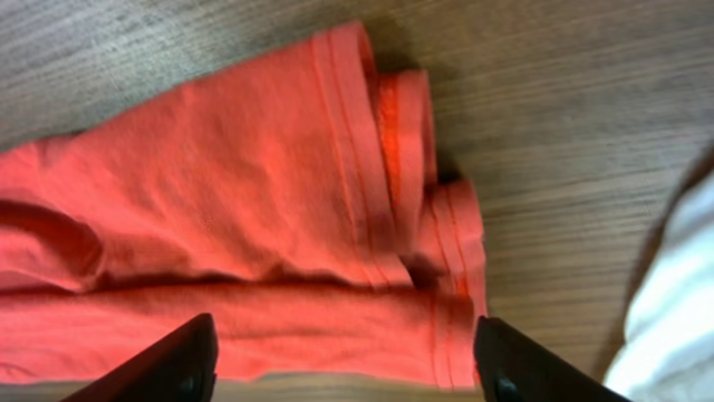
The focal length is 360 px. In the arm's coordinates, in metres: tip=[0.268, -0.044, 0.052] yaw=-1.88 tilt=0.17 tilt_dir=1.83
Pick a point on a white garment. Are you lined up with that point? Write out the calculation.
White garment: pixel (661, 370)
Where the gripper would land: (371, 235)
Gap right in the picture ≈ 0.133 m
Gap up in the picture ≈ -0.070 m
Picture right, in the arm's axes = (cos(yaw), sin(yaw)) = (cos(-1.88), sin(-1.88)) = (-0.304, -0.953)
Picture up, in the arm's axes = (-sin(yaw), cos(yaw)) = (0.953, -0.304)
Move = gap right * picture right + gap up * picture up = 0.133 * (-0.304, -0.953) + (-0.070) * (0.953, -0.304) = (-0.107, -0.105) m
Target = tip + move = (0.268, -0.044) + (-0.107, -0.105) = (0.161, -0.149) m
Distance to move = sqrt((-0.107)^2 + (-0.105)^2) = 0.150 m
Lined up (within 0.02 m)? 0.150 >= 0.02, so no
